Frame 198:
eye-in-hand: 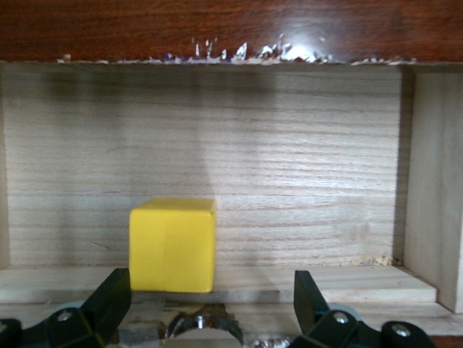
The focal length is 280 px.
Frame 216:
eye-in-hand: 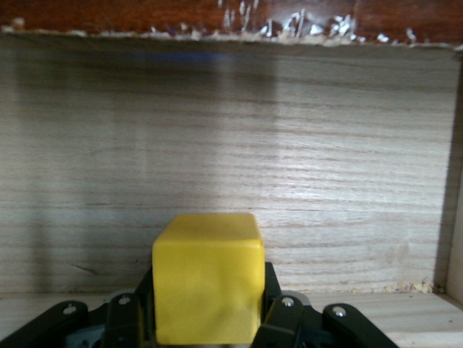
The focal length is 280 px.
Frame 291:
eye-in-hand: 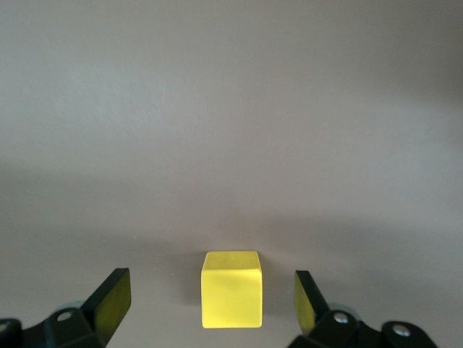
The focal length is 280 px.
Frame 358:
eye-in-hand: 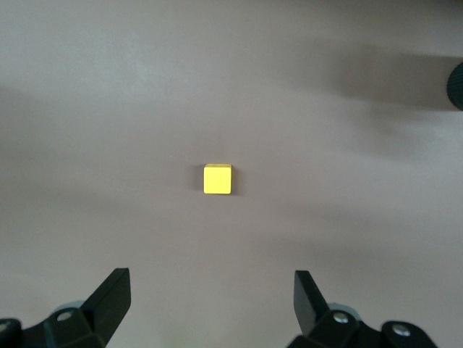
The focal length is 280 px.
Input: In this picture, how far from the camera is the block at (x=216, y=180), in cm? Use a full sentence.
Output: The depth of the block at (x=216, y=180) is 51.4cm.
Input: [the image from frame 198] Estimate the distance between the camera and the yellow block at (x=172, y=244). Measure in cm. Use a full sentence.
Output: From the lens, the yellow block at (x=172, y=244) is about 16.4cm away.
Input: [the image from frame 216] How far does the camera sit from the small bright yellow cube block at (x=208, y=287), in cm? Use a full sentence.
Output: The small bright yellow cube block at (x=208, y=287) lies at roughly 12.3cm from the camera.
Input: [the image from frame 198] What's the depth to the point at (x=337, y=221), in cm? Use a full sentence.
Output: Relative to the camera, the point at (x=337, y=221) sits at a depth of 21.7cm.
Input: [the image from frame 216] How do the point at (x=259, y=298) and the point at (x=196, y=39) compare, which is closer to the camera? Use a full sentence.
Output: Of the point at (x=259, y=298) and the point at (x=196, y=39), the one in front from the camera's view is the point at (x=196, y=39).
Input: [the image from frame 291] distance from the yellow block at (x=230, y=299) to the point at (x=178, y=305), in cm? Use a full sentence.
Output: The distance from the yellow block at (x=230, y=299) to the point at (x=178, y=305) is 8.1cm.
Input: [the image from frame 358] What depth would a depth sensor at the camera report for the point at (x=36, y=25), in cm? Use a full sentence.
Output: The camera sees the point at (x=36, y=25) at a depth of 53.0cm.
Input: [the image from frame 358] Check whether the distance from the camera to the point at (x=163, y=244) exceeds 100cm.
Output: No.
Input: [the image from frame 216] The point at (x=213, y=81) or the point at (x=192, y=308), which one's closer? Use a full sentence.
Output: Between the point at (x=192, y=308) and the point at (x=213, y=81), the one more in the foreground is the point at (x=192, y=308).
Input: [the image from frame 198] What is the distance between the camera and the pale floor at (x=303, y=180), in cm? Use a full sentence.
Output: The photo places the pale floor at (x=303, y=180) at a depth of 21.4cm.
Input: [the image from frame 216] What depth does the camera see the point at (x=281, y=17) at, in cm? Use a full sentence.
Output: Along the camera's viewing axis, the point at (x=281, y=17) is 7.8cm out.
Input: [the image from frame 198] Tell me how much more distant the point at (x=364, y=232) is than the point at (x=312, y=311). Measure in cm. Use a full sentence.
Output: Relative to the camera, the point at (x=364, y=232) is deeper than the point at (x=312, y=311) by 10.4cm.
